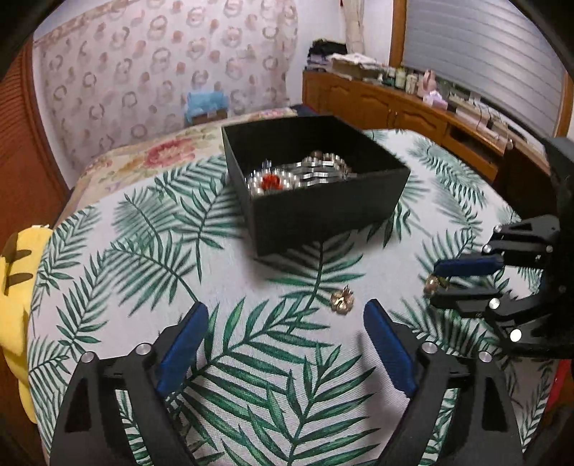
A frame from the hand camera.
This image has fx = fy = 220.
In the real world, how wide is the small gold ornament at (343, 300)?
1.7 cm.

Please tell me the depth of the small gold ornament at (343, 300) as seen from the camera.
13.8 cm.

